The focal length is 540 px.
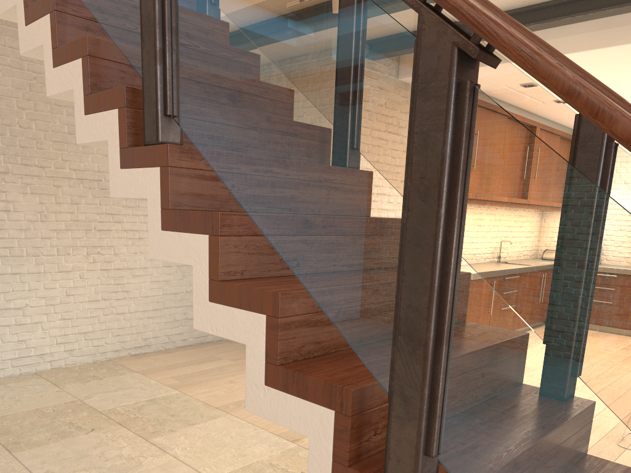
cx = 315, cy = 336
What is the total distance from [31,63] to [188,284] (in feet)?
7.87

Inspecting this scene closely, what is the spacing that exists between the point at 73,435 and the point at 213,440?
3.04 ft

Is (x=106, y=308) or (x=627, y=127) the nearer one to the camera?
(x=627, y=127)

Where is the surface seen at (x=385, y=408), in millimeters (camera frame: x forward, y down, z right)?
(1330, 177, 173)

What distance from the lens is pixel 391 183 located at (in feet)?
3.70

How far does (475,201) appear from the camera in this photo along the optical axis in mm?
1004

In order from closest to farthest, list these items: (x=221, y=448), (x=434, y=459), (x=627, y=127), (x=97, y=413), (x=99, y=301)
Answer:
(x=627, y=127), (x=434, y=459), (x=221, y=448), (x=97, y=413), (x=99, y=301)

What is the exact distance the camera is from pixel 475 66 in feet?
3.30

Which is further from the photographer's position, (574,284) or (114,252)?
(114,252)

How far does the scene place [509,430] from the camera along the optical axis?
1020 mm

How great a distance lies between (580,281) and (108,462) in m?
2.96

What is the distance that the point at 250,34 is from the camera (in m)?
1.36

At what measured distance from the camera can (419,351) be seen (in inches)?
42.9

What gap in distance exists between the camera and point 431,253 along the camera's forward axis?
1.04 meters

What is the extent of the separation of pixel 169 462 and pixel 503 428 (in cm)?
260

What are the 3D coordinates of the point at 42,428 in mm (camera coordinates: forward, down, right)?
(3642, 622, -1853)

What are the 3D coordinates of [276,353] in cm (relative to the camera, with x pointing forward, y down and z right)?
(138, 4, -10)

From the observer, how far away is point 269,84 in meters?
1.33

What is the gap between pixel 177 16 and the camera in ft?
5.10

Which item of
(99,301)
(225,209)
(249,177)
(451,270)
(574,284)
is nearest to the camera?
(574,284)

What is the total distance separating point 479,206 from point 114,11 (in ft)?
4.93

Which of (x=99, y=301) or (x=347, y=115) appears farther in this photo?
(x=99, y=301)

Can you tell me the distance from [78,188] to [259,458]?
311cm
